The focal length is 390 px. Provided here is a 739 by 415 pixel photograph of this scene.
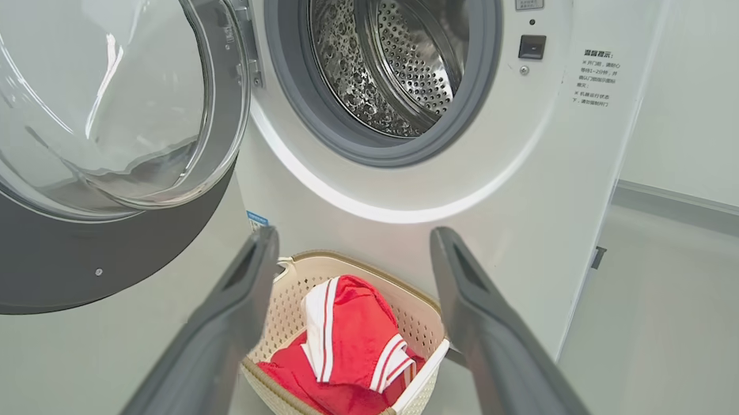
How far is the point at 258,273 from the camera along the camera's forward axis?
3.53 inches

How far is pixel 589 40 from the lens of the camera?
334mm

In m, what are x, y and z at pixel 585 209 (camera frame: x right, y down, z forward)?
(0.209, 0.002, 0.392)

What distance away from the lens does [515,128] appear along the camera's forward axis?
0.411 meters

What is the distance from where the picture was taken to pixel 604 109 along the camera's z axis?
1.143 feet

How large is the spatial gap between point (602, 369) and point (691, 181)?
0.510 meters

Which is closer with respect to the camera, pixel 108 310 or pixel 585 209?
pixel 585 209

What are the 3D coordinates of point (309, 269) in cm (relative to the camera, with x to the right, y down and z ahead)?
(-9.7, 10.0, 61.1)

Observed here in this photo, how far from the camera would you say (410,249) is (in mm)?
538

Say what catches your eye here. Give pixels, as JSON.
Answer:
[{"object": "baseboard", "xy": [727, 214]}, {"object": "steel drum", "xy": [403, 37]}]

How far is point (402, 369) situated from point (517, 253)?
0.620 ft

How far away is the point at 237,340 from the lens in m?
0.079

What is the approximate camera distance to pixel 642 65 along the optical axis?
1.056 feet

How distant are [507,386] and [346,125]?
1.764 ft

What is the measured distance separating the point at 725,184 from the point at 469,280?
1.002 metres

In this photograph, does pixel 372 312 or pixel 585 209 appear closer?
pixel 585 209

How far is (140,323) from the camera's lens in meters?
0.684

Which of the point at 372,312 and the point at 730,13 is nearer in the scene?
the point at 372,312
